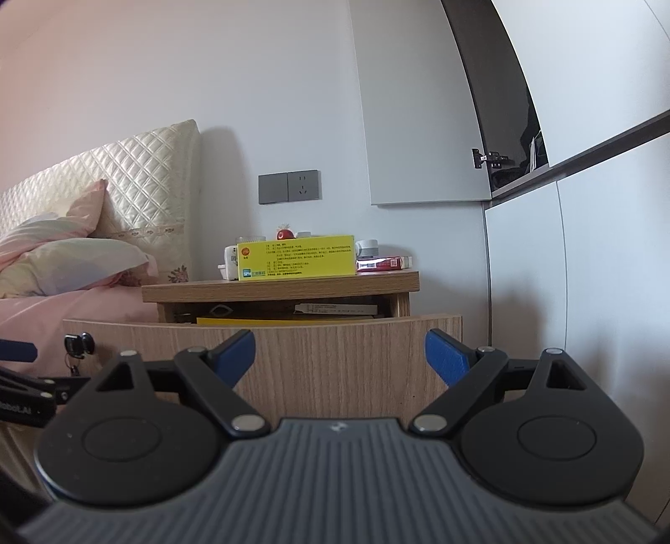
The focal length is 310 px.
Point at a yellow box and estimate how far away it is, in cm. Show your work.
Location: (317, 255)
Edges: (238, 261), (355, 254)
Size in pixels = sqrt((355 - 238)**2 + (261 - 254)**2) = 117 px
Physical size ~ 16.2 cm
Distance from the camera = focal length * physical size / size in pixels = 310 * 16.2 / 117 = 42.9 cm
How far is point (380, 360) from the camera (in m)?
0.217
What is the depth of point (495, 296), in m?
0.799
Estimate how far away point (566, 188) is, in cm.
44.4
